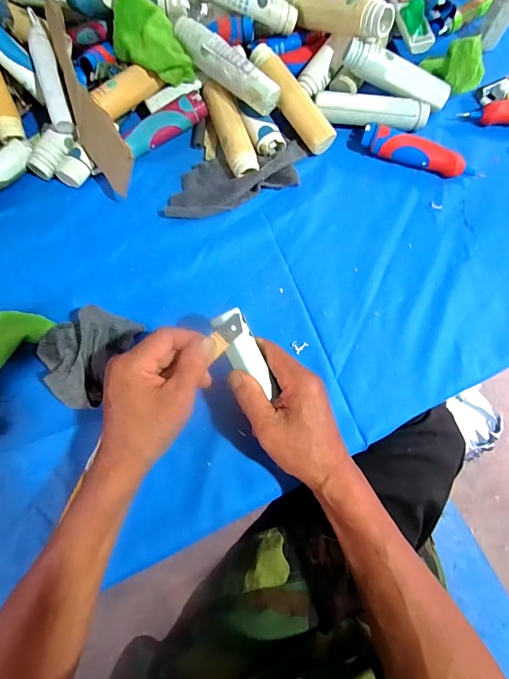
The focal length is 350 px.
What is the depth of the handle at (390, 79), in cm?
42.8
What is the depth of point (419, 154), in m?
0.414
